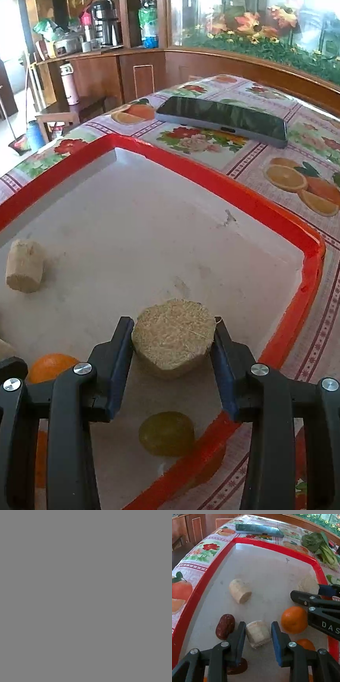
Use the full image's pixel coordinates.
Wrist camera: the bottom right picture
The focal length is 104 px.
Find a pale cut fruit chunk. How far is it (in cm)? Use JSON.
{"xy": [257, 636], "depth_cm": 10.0}
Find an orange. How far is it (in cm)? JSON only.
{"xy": [294, 619], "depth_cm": 11.4}
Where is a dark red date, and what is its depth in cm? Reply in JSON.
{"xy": [225, 626], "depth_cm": 10.6}
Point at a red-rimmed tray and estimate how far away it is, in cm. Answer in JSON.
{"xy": [195, 591], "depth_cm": 11.5}
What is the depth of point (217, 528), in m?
0.968
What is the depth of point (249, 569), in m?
0.185
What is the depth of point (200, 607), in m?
0.127
